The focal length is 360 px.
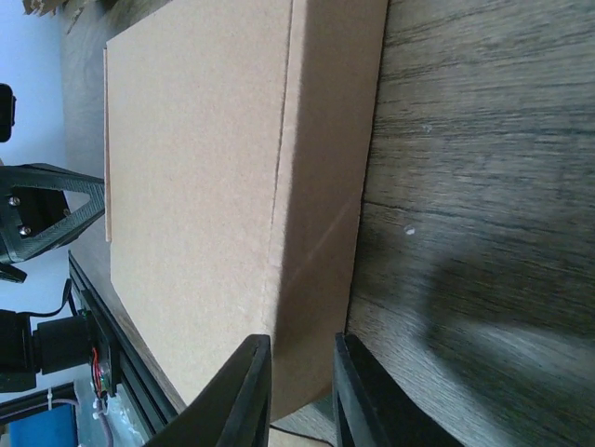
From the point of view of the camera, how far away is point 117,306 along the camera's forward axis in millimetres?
393

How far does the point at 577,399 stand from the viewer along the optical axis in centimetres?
7.2

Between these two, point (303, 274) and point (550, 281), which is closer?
point (550, 281)

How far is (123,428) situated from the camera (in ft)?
1.349

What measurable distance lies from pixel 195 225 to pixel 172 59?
0.067m

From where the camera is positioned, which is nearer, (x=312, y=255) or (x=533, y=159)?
(x=533, y=159)

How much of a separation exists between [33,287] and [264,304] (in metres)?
0.773

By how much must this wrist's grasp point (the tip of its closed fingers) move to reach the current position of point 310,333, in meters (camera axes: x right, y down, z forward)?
(0.003, -0.002, 0.011)

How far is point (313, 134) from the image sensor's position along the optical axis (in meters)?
0.090

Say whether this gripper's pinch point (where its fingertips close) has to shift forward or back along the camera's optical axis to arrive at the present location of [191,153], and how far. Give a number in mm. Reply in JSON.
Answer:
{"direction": "forward", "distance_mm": 36}

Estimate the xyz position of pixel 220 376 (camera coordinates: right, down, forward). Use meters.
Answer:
(-0.014, 0.029, 0.069)

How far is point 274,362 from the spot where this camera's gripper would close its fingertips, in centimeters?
0.9

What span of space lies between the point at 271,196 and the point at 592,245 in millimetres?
69

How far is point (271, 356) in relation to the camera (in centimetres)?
9.6

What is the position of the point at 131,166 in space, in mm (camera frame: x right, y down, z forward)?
(-88, -31, 194)

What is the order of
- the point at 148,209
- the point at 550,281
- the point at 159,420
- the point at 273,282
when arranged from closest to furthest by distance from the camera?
the point at 550,281 < the point at 273,282 < the point at 148,209 < the point at 159,420

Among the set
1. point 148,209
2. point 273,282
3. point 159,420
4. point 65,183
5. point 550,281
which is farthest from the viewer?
point 159,420

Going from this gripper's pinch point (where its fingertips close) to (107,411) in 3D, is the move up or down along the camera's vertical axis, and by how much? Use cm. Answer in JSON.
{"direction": "down", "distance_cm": 21.3}

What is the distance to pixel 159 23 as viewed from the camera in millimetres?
150

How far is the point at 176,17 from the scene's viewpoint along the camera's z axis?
0.446 ft

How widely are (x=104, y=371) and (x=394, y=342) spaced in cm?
42.8

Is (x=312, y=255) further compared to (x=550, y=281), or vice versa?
(x=312, y=255)

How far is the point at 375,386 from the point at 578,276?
1.81 inches

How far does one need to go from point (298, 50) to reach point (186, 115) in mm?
64

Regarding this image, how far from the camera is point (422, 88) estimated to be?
0.094 m

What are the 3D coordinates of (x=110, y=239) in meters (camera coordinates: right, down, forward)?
(-0.129, 0.011, 0.250)

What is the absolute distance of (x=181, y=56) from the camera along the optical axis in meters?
0.134
